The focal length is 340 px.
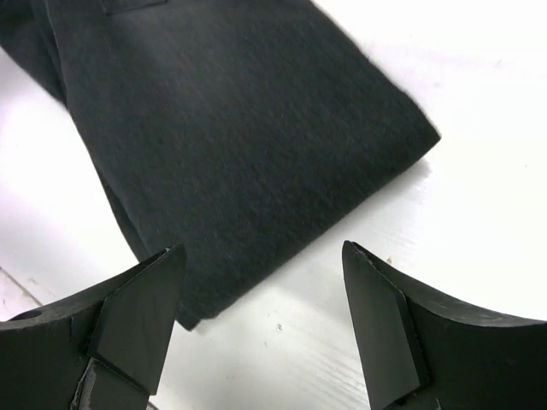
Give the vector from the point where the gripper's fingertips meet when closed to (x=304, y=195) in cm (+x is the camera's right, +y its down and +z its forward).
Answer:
(2.2, -2.6, 4.7)

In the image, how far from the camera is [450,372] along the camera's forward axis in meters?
0.06

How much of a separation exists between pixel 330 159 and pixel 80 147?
0.26 m

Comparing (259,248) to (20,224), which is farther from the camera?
(20,224)

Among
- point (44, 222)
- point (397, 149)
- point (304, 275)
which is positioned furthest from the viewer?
point (44, 222)

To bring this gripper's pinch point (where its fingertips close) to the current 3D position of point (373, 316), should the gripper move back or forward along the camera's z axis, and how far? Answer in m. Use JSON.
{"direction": "back", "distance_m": 0.042}

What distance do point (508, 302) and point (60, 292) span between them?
33.5 cm

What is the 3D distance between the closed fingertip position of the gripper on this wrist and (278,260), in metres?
0.06

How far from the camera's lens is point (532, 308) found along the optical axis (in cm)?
16.7

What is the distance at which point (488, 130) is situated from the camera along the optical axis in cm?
18.8

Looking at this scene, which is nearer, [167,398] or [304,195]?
[304,195]

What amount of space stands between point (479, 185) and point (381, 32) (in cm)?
11.9

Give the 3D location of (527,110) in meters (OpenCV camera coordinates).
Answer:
(0.138, -0.053, 0.182)

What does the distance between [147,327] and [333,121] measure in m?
0.15

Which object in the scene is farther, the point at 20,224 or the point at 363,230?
the point at 20,224

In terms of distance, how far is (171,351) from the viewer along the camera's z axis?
0.793ft

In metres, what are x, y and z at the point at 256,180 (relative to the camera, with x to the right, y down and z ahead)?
(-0.011, -0.016, 0.207)

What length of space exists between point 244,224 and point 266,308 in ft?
0.20

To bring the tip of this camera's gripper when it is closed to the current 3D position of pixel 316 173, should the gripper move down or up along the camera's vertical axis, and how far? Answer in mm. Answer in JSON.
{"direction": "up", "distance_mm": 39}

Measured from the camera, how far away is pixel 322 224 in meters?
0.20

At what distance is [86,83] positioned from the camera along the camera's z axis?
10.42 inches

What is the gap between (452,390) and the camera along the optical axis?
0.209 ft

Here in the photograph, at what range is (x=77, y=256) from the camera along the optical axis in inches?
11.66

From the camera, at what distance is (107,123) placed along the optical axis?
9.89 inches

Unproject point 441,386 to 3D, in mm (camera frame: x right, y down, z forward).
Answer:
(32, 35, 65)

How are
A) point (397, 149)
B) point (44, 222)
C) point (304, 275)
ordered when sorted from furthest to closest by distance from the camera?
point (44, 222), point (304, 275), point (397, 149)
